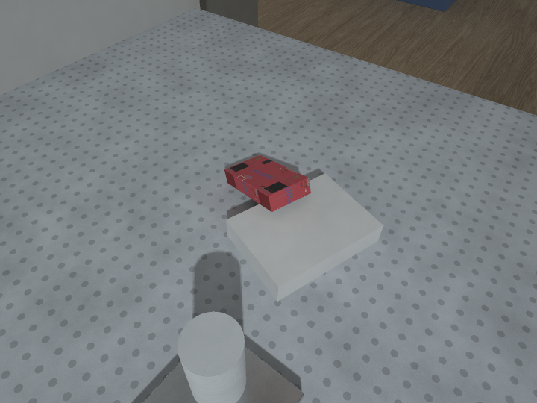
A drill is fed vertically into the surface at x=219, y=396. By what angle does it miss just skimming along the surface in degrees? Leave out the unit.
0

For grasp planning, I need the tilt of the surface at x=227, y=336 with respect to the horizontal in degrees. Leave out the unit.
0

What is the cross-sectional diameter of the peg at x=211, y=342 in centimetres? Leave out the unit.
4

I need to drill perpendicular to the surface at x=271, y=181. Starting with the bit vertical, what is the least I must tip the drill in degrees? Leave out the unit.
20

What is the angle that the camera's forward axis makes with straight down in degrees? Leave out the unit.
43

